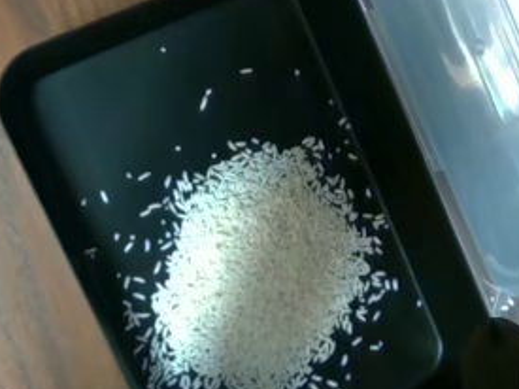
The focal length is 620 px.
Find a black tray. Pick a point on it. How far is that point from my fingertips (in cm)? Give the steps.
Where the fingertips would meet: pixel (180, 354), depth ≈ 9.5 cm
Black tray: pixel (102, 89), depth ≈ 31.1 cm
Ahead = object depth − fingertip depth = 31.1 − 9.5 = 21.6 cm
Right of the fingertips ≈ -4.1 cm
Down from the fingertips ≈ -5.8 cm
Distance = √(ahead² + right² + down²) = √(21.6² + (-4.1)² + (-5.8)²) = 22.7 cm
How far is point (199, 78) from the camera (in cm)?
32.5
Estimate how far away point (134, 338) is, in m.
0.31
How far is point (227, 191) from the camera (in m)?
0.33
